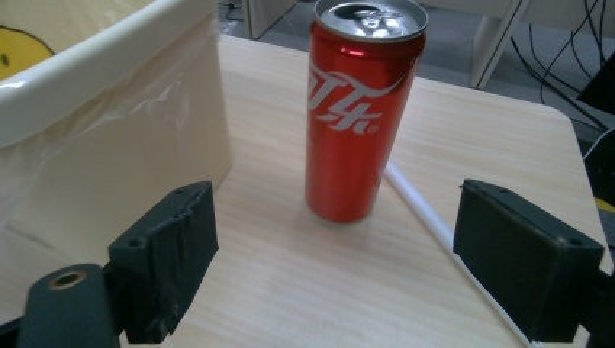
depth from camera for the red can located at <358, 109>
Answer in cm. 16.3 centimetres.
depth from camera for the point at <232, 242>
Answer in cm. 23.0 centimetres.
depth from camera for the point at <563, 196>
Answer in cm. 26.8 centimetres.
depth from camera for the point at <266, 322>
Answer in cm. 19.5 centimetres.
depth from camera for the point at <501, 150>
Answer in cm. 30.3 centimetres.
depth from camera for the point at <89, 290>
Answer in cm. 5.5 centimetres.
